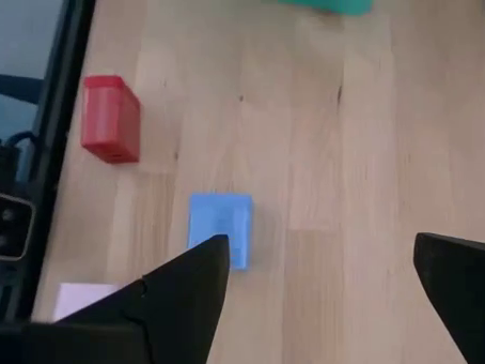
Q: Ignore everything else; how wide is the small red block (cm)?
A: about 4.7 cm
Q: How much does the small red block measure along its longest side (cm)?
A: about 6.7 cm
